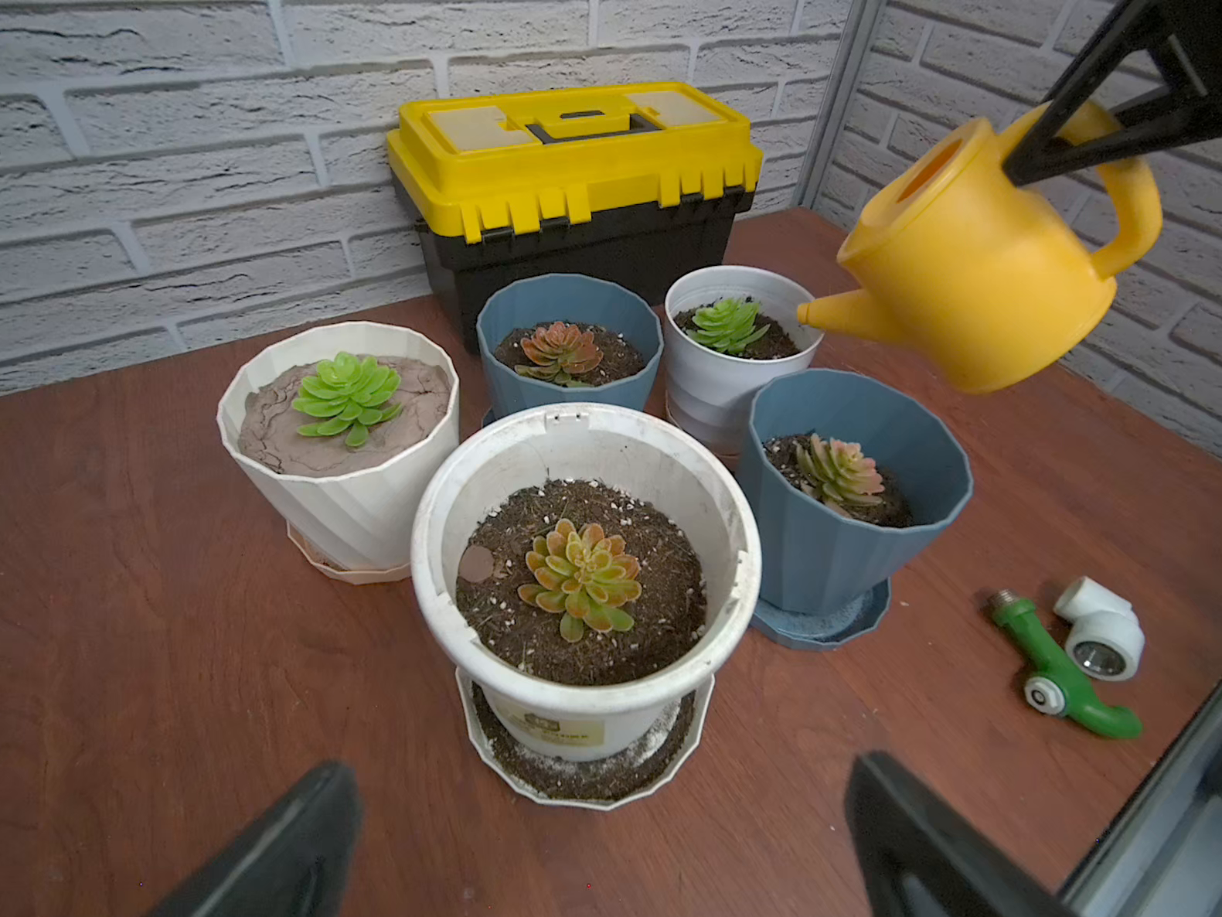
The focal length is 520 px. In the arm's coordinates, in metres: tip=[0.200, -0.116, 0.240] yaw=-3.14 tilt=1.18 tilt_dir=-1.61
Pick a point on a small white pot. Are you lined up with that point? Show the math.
Small white pot: pixel (348, 513)
Spot straight below the gripper: (561, 892)
Offset right in the image ≈ -0.137 m
Offset up in the image ≈ 0.160 m
Image right, in the arm's axes = (cos(yaw), sin(yaw)) = (cos(-3.14), sin(-3.14)) = (-1.000, -0.002)
Image up, in the arm's axes = (-sin(yaw), cos(yaw)) = (0.002, -1.000)
Move = offset right × image right + offset up × image up = -0.137 × (-1.000, -0.002) + 0.160 × (0.002, -1.000) = (0.137, -0.160) m
New position = tip + move = (0.200, -0.116) + (0.137, -0.160) = (0.337, -0.276) m
Distance to move = √(0.137² + (-0.160)²) = 0.211 m
Lined up (within 0.02 m)? 0.211 ≥ 0.02, so no
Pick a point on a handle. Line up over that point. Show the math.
Handle: pixel (1125, 175)
Spot straight below the gripper: (561, 892)
Offset right in the image ≈ 0.251 m
Offset up in the image ≈ 0.245 m
Image right, in the arm's axes = (cos(yaw), sin(yaw)) = (cos(-3.14), sin(-3.14)) = (-1.000, -0.002)
Image up, in the arm's axes = (-sin(yaw), cos(yaw)) = (0.002, -1.000)
Move = offset right × image right + offset up × image up = 0.251 × (-1.000, -0.002) + 0.245 × (0.002, -1.000) = (-0.251, -0.246) m
New position = tip + move = (0.200, -0.116) + (-0.251, -0.246) = (-0.051, -0.362) m
Distance to move = √((-0.251)² + (-0.246)²) = 0.351 m
Lined up before moving (within 0.02 m)? 0.351 ≥ 0.02, so no
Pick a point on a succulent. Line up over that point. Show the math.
Succulent: pixel (584, 571)
Spot straight below the gripper: (561, 892)
Offset right in the image ≈ 0.001 m
Offset up in the image ≈ 0.116 m
Image right, in the arm's axes = (cos(yaw), sin(yaw)) = (cos(-3.14), sin(-3.14)) = (-1.000, -0.002)
Image up, in the arm's axes = (-sin(yaw), cos(yaw)) = (0.002, -1.000)
Move = offset right × image right + offset up × image up = 0.001 × (-1.000, -0.002) + 0.116 × (0.002, -1.000) = (-0.001, -0.116) m
New position = tip + move = (0.200, -0.116) + (-0.001, -0.116) = (0.199, -0.232) m
Distance to move = √((-0.001)² + (-0.116)²) = 0.116 m
Lined up before moving (within 0.02 m)? 0.116 ≥ 0.02, so no
